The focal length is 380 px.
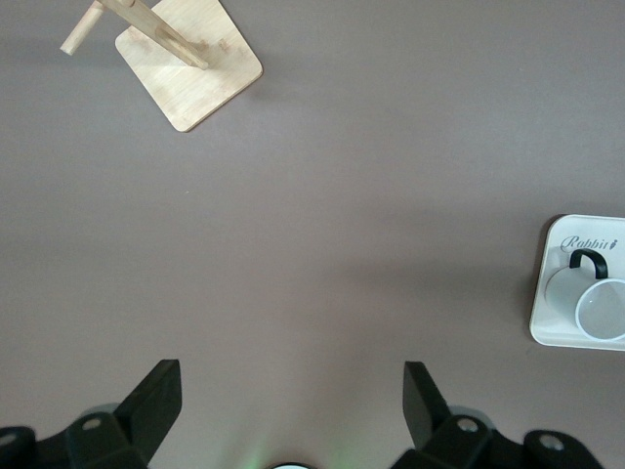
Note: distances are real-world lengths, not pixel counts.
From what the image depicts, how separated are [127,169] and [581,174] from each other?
70.8 centimetres

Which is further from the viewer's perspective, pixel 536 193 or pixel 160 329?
pixel 160 329

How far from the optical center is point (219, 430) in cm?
67.9

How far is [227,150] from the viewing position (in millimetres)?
584

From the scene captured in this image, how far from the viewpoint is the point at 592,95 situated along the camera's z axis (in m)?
0.558

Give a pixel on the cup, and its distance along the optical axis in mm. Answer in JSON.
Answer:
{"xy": [596, 301], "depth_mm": 571}

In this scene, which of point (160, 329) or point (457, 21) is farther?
point (160, 329)

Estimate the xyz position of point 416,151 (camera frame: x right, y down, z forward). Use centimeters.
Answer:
(15.4, -13.3, 57.9)

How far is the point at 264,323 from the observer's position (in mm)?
638

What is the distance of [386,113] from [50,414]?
0.783 meters

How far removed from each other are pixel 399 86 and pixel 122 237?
19.58 inches

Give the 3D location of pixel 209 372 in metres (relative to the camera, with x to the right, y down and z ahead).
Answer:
(-0.185, 0.234, 0.657)

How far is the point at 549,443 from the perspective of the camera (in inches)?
3.76

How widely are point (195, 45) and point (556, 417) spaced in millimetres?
852

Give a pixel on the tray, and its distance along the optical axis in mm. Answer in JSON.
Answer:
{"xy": [551, 325], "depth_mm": 620}

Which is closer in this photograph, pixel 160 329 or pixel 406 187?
pixel 406 187

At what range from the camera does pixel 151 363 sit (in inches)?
25.83

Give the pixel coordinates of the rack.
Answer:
[190, 72]

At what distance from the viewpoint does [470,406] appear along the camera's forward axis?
66.0 centimetres

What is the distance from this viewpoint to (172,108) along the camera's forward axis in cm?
56.3
